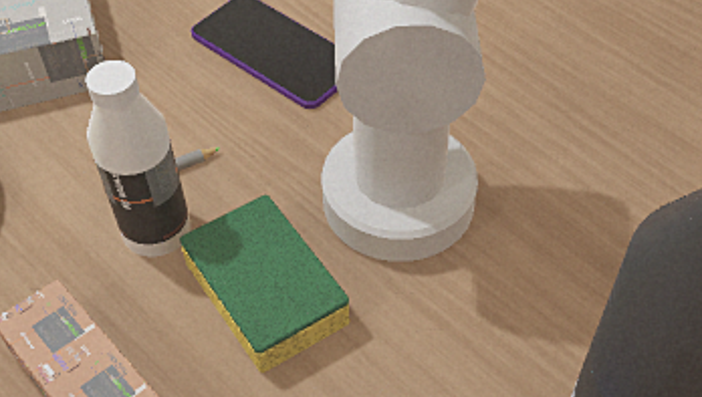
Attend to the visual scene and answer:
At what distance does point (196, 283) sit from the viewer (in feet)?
2.19

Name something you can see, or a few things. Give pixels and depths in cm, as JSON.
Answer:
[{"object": "bottle", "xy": [136, 162], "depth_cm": 60.4}]

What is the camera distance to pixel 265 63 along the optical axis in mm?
797

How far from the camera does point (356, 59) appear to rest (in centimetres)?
53.3

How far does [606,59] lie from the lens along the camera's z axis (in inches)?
31.77

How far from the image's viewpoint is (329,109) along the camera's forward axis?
2.538 ft

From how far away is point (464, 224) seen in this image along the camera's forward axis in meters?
0.68

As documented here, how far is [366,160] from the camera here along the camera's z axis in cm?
64.0

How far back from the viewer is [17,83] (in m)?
0.76
